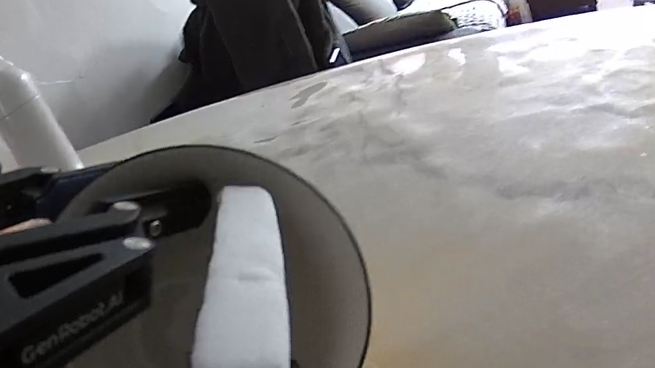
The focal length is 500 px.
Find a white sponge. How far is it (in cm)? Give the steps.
Position in the image: (240, 359)
Endpoints: (193, 348), (290, 348)
Size in the image = 290 - 193 = 97 px
Actual size: about 1.8 cm
Depth = focal length * actual size / size in the image = 500 * 1.8 / 97 = 9.3 cm
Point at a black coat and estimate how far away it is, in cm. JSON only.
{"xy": [259, 25], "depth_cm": 105.0}
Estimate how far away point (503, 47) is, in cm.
40.2
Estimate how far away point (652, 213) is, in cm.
17.7
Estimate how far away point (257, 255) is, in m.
0.120
